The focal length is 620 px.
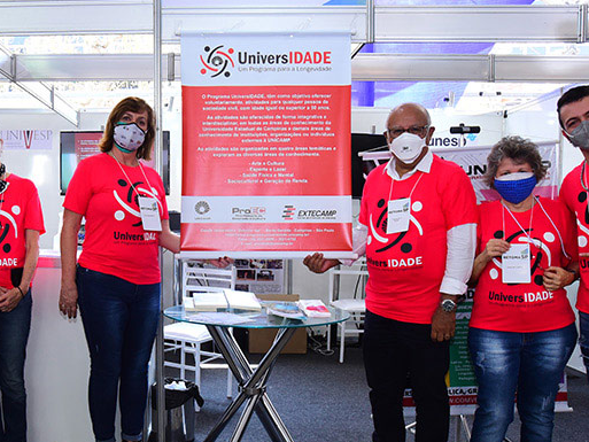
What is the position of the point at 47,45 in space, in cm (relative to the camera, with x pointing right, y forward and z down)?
(-219, 528, -156)

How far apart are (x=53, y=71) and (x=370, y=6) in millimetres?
3065

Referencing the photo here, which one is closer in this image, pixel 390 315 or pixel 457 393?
pixel 390 315

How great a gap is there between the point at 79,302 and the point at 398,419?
1.53 m

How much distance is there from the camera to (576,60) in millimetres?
5141

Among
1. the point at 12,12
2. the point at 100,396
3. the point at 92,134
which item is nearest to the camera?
the point at 100,396

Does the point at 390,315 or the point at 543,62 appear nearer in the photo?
the point at 390,315

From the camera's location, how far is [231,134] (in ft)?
9.65

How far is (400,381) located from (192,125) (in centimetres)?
149

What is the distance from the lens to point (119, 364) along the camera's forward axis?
2.68 metres

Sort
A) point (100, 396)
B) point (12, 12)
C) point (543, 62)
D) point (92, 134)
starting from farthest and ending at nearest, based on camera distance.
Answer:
point (92, 134) → point (543, 62) → point (12, 12) → point (100, 396)

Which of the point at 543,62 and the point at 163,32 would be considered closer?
the point at 163,32

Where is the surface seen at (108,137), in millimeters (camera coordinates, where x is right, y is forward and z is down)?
(-839, 2702, -378)

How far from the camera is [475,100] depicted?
26.0ft

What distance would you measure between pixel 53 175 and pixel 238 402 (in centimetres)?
524

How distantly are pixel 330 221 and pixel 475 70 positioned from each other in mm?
2887

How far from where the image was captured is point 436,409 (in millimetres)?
2649

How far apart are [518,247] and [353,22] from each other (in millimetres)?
1350

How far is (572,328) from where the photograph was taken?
8.66 ft

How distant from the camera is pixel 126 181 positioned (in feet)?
8.73

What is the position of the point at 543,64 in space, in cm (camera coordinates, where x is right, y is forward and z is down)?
(192, 530, -122)

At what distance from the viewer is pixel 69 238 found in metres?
2.61

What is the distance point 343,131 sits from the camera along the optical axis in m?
3.01
